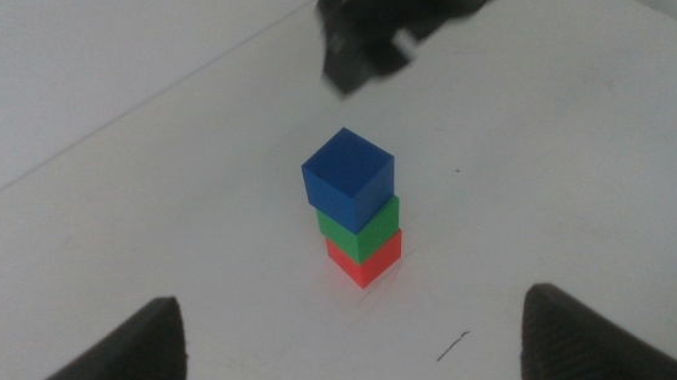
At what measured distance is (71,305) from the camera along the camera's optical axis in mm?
540

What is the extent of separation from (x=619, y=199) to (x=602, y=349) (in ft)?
1.710

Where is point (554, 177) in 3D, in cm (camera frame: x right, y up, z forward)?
(22.5, 1.3, 57.9)

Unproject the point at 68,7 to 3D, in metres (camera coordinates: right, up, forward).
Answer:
(-0.274, 0.185, 0.566)

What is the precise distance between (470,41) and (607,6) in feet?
0.629

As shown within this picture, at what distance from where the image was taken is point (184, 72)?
0.713 metres

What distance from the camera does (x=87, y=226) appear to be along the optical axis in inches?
23.61

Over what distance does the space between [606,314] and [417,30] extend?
0.321 meters

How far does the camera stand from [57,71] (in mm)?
595

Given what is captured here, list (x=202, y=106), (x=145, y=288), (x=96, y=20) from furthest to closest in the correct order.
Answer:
(x=202, y=106) → (x=96, y=20) → (x=145, y=288)

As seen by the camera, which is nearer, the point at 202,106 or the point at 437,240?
the point at 437,240

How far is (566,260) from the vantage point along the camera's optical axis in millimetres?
519

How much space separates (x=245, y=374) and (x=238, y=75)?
1.326ft

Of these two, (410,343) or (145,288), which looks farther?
(145,288)

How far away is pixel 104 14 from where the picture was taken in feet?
1.956

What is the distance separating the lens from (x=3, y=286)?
0.560 metres

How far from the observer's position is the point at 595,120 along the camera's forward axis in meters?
0.619

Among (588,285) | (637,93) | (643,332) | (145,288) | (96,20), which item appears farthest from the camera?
(637,93)

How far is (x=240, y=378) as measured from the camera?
482mm

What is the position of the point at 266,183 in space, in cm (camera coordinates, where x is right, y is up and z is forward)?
(-8.0, 0.8, 61.8)

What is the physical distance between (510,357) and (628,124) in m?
0.307

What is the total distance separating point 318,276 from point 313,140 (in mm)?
183

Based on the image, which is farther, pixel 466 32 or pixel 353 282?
pixel 466 32
